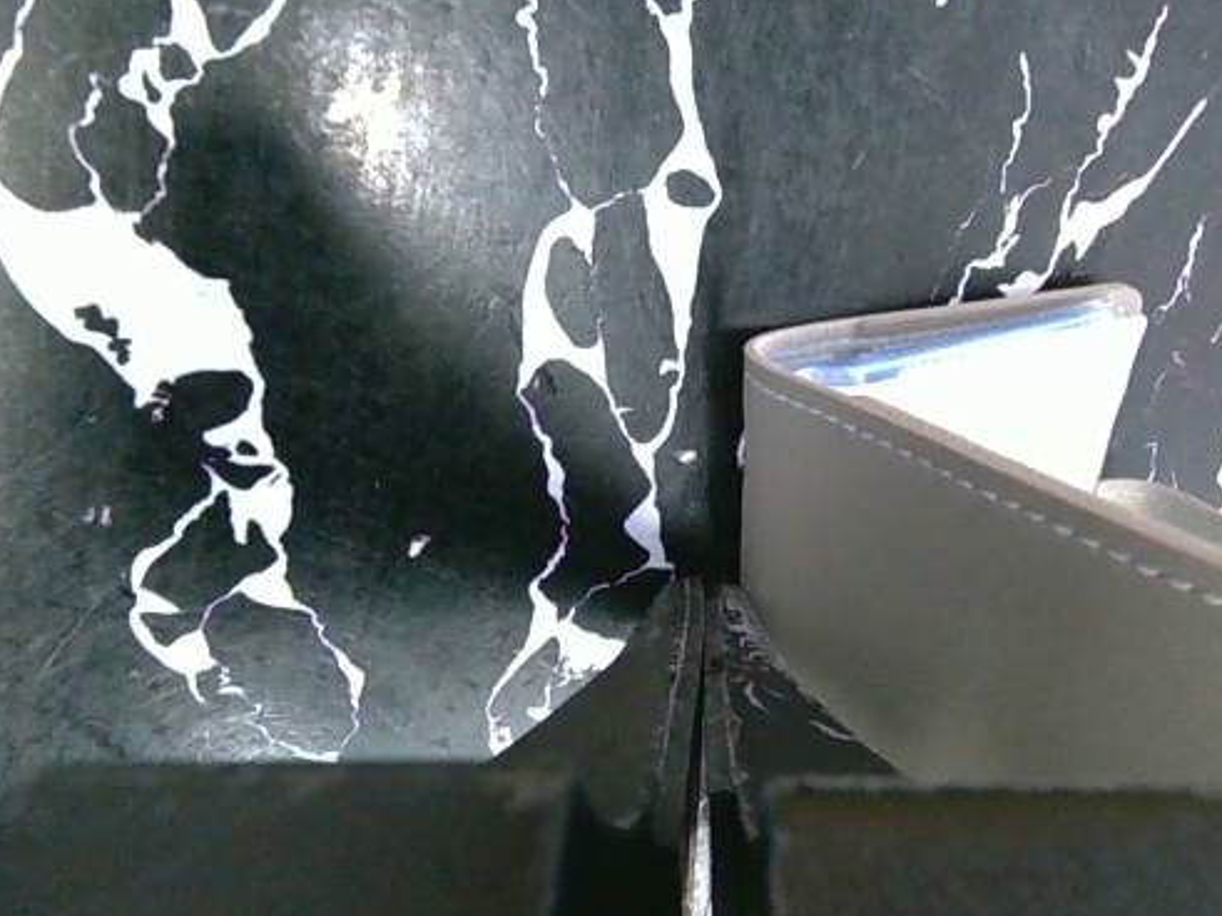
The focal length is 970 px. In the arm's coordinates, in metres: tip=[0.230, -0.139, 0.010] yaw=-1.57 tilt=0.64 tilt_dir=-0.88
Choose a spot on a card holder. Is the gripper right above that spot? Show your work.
Card holder: pixel (1016, 623)
Spot straight below the gripper: (690, 592)
Gap right in the image ≈ 0.008 m
Gap up in the image ≈ 0.027 m, ignoring height (the point only appears below the landing spot because of the viewpoint)
Image right, in the arm's axes = (cos(yaw), sin(yaw)) = (cos(-1.57), sin(-1.57)) = (0.001, -1.000)
Image up, in the arm's axes = (-sin(yaw), cos(yaw)) = (1.000, 0.001)
Move = gap right * image right + gap up * image up = 0.008 * (0.001, -1.000) + 0.027 * (1.000, 0.001) = (0.027, -0.008) m
New position = tip + move = (0.230, -0.139) + (0.027, -0.008) = (0.257, -0.147) m
Distance to move = sqrt(0.027^2 + (-0.008)^2) = 0.028 m
Lined up (within 0.02 m)? 0.028 >= 0.02, so no
